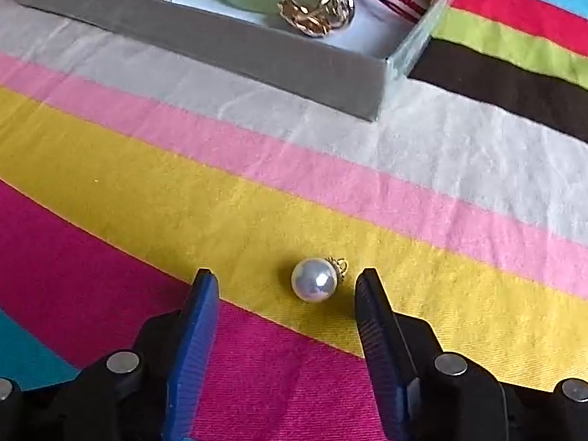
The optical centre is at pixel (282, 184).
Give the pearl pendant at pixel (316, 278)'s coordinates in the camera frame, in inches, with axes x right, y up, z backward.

[0.3, -1.1, -4.8]

